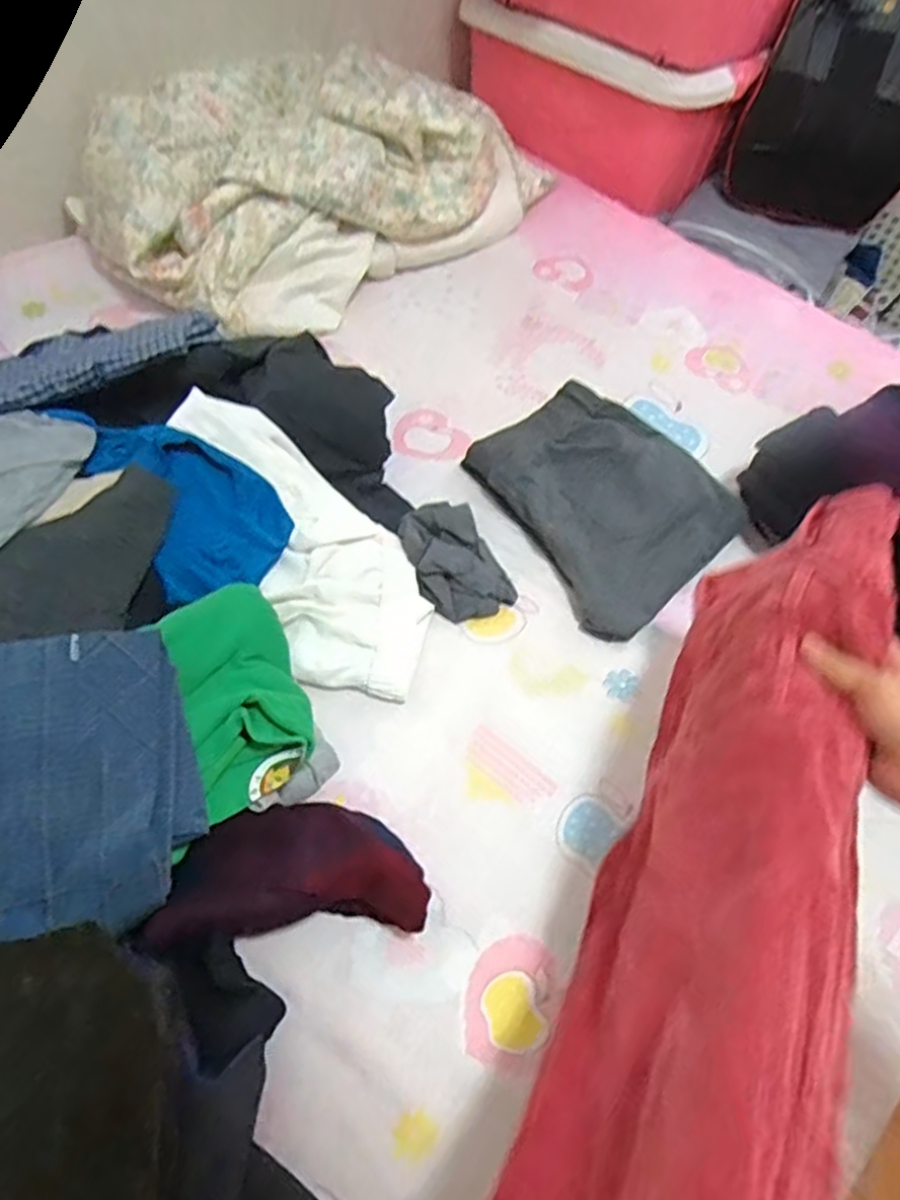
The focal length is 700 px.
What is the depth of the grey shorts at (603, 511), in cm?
85.8
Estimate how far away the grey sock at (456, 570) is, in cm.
79.5
